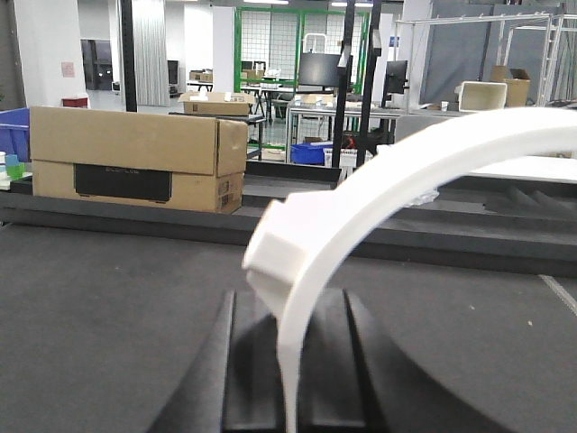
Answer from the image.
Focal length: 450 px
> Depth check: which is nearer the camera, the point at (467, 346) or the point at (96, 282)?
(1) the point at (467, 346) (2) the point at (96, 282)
(1)
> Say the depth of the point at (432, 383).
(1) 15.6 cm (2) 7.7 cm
(2)
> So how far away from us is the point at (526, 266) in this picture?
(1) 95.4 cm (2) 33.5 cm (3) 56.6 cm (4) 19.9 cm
(1)
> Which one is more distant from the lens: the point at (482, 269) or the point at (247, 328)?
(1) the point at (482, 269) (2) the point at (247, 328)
(1)
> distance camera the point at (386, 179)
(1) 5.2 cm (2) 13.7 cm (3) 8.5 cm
(3)
